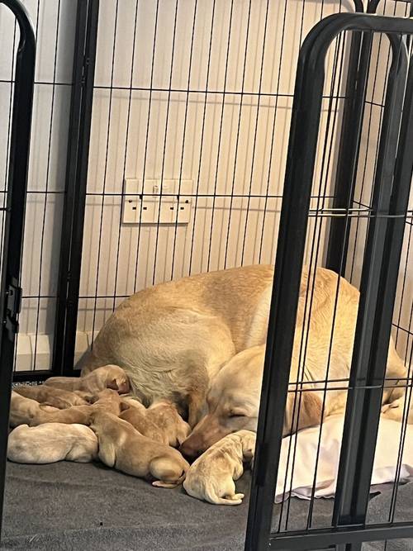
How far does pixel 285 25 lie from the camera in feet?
11.3

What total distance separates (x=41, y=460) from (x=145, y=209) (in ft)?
3.62

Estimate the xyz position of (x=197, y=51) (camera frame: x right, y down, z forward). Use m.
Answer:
(-0.03, -0.78, 3.36)

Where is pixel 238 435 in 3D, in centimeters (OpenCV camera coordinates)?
(9, 44, 265)

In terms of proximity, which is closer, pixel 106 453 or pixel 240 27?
pixel 106 453

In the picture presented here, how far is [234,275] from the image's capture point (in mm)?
3244

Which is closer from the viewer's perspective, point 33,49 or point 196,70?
point 33,49

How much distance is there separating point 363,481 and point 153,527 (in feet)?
2.05

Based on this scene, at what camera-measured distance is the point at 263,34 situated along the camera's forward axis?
3.43 metres

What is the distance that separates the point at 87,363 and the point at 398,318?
1084mm

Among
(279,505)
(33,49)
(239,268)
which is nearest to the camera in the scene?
(33,49)

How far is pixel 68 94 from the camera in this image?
127 inches

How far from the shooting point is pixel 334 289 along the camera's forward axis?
3109 mm

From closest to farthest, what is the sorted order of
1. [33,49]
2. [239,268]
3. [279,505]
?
1. [33,49]
2. [279,505]
3. [239,268]

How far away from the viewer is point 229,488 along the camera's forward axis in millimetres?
2498

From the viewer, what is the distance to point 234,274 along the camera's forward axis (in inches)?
128

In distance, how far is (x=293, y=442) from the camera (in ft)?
8.50

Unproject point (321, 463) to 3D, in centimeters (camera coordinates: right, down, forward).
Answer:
(31, 51, 261)

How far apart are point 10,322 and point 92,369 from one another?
140 centimetres

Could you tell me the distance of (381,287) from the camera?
1.90m

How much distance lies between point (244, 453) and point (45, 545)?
0.63 m

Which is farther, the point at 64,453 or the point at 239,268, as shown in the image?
the point at 239,268

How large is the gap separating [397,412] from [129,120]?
1.34 m
